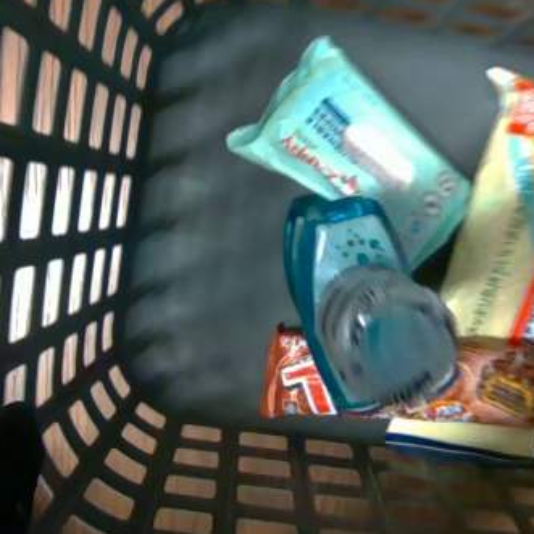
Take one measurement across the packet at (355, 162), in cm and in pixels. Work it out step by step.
Real size ≈ 11.6 cm
Opposite edges: (276, 91), (443, 241)
Size in pixels = sqrt((443 - 276)^2 + (241 - 91)^2) = 224 px
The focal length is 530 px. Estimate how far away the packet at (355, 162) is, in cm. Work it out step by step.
Depth = focal length * real size / size in pixels = 530 * 11.6 / 224 = 27.4 cm
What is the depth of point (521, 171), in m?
0.269
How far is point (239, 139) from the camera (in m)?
0.257
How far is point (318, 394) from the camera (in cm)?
28.5
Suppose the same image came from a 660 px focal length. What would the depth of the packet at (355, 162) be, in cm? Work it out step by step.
Depth = focal length * real size / size in pixels = 660 * 11.6 / 224 = 34.2 cm
